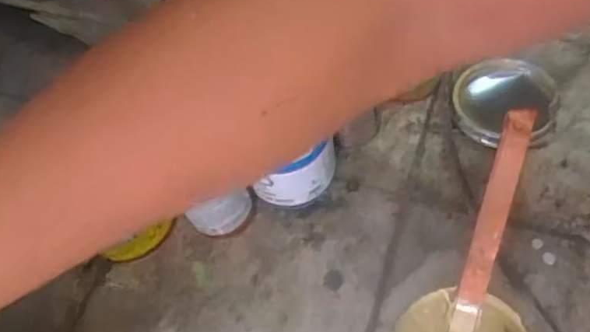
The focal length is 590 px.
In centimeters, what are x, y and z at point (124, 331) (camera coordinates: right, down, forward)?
(-16.7, 16.6, 62.8)

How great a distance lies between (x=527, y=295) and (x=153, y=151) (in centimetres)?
49.5

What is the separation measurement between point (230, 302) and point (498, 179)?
1.001 ft

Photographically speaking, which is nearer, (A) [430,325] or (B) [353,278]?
(A) [430,325]

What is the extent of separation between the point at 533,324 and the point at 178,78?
1.655 feet

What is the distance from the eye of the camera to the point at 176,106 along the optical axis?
226 millimetres

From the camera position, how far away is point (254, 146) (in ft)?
0.775

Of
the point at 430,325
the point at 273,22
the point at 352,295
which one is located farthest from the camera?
the point at 352,295

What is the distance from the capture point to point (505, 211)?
51.7 centimetres

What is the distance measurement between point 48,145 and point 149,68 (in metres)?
0.046

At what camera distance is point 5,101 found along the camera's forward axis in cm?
81.0

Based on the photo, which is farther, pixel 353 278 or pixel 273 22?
pixel 353 278

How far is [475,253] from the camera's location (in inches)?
20.79

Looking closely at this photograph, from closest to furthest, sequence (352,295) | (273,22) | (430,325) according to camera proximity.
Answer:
(273,22), (430,325), (352,295)

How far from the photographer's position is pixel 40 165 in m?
0.227

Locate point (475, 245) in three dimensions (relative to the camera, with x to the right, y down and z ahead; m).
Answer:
(0.168, 0.073, 0.528)

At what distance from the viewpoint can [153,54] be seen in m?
0.219

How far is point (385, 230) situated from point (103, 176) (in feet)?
1.507

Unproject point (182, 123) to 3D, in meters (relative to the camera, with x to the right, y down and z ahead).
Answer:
(-0.042, -0.017, 0.229)

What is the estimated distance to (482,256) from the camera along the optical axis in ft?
1.724

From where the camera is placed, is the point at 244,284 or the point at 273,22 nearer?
the point at 273,22

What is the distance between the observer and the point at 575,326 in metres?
0.583

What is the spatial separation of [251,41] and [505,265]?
493 millimetres
